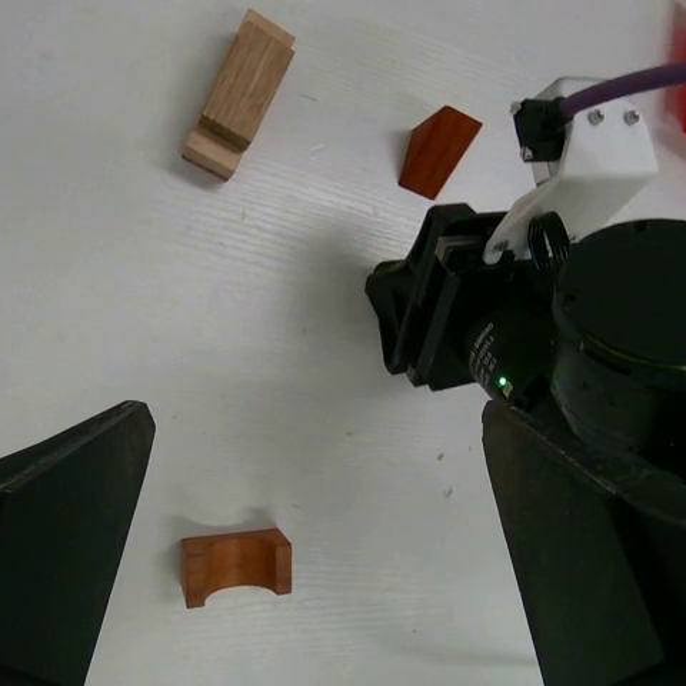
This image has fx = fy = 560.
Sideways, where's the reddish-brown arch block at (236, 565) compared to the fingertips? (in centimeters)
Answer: left: 5.2 cm
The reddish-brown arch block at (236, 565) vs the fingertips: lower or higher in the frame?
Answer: lower
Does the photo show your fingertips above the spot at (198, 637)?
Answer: yes
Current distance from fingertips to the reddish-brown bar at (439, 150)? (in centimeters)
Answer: 26.7 cm
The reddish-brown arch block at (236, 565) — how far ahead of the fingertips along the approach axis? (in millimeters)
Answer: 26 mm
